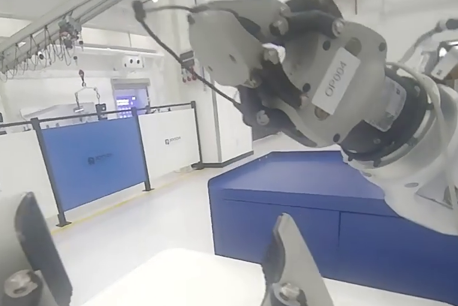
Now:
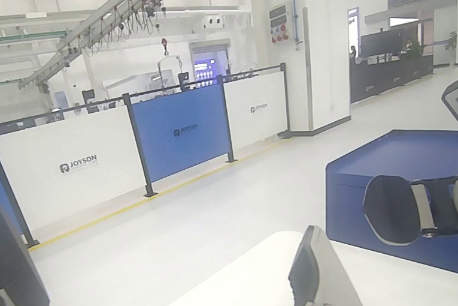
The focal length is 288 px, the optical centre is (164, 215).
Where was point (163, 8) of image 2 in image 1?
[81, 42]
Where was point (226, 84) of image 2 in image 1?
[140, 116]
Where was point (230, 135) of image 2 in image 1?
[146, 165]
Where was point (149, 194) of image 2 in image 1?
[62, 223]
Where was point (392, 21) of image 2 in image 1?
hidden
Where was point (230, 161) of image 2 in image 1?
[147, 190]
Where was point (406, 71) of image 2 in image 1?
hidden
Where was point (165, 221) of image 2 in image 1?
[79, 251]
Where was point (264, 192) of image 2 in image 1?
[179, 219]
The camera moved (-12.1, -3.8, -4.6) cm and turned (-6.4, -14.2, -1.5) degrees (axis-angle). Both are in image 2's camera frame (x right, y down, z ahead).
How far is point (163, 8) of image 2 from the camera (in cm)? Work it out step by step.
Same point in image 1: (81, 42)
Lens distortion: too large to triangulate
Depth by eye ≈ 496.2 cm
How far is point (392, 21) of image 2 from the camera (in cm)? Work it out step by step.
Same point in image 1: hidden, so can't triangulate
Depth by eye ≈ 502.9 cm
